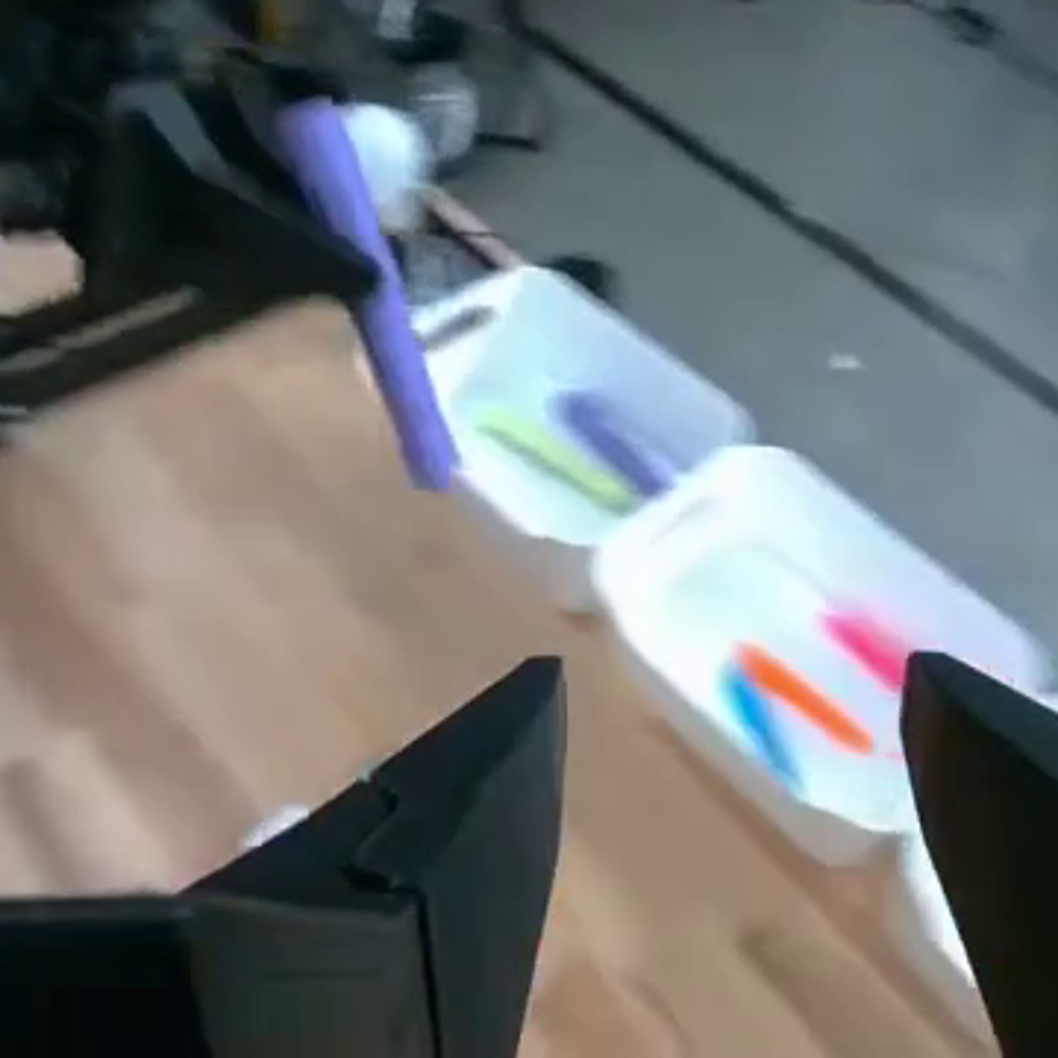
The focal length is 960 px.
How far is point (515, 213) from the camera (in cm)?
219.3
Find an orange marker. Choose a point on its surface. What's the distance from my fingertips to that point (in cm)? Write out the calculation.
Where the fingertips would meet: at (744, 694), depth ≈ 10.9 cm
Orange marker: at (777, 680), depth ≈ 52.5 cm
Ahead = object depth − fingertip depth = 52.5 − 10.9 = 41.6 cm
Right of the fingertips ≈ 5.9 cm
Down from the fingertips ≈ 6.3 cm
Straight-line distance = √(ahead² + right² + down²) = √(41.6² + 5.9² + 6.3²) = 42.5 cm
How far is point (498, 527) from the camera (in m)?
0.54
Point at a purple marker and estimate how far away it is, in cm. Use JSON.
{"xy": [321, 151], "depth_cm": 28.6}
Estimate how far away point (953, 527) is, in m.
1.73
